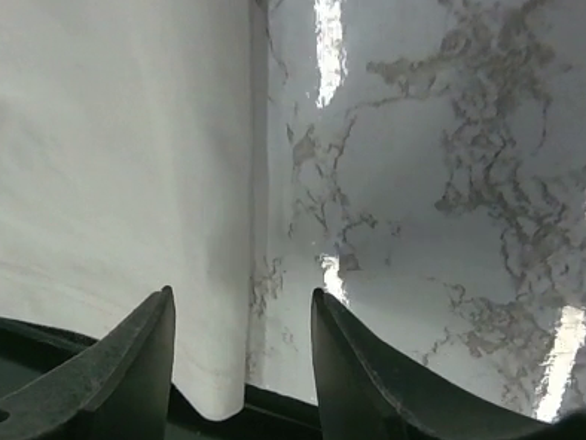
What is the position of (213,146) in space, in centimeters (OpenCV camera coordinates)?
(-2.0, -1.9, 14.8)

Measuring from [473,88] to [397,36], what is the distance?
0.059 ft

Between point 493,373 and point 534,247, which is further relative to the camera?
point 493,373

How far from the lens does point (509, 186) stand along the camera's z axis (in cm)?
12.5

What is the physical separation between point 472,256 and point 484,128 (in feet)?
0.104

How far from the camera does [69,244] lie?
197 mm

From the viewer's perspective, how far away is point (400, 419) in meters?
0.072

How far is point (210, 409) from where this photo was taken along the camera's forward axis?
188 mm

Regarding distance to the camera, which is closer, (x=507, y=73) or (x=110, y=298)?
(x=507, y=73)

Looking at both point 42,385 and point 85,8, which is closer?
point 42,385

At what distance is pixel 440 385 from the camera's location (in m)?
0.089

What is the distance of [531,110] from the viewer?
115mm

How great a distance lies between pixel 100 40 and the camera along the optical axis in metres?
0.147

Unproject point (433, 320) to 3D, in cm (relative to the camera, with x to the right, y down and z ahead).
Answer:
(3.6, 2.6, 15.2)

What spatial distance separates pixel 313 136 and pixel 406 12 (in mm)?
35

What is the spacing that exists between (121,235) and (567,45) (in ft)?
0.440

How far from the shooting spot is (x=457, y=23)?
11.2 centimetres
